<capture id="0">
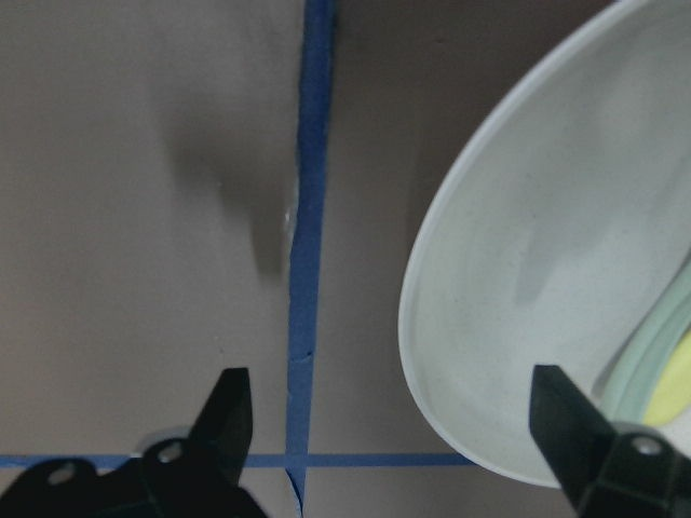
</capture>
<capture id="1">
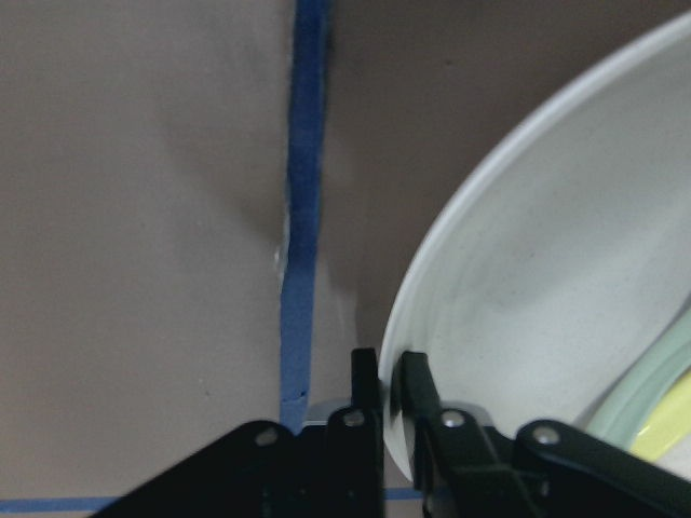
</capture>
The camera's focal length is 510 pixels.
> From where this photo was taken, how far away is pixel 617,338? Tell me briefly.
Roughly 17.0 cm.
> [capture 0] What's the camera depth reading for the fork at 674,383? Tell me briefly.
Estimated at 19.2 cm.
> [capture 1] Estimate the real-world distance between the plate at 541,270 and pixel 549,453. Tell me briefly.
~6.3 cm
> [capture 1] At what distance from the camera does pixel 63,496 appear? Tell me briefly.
Estimated at 19.8 cm.
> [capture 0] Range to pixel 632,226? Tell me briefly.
Maybe 16.9 cm.
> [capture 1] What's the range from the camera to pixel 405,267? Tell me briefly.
14.8 cm.
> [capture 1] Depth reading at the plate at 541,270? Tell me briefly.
Maybe 14.9 cm.
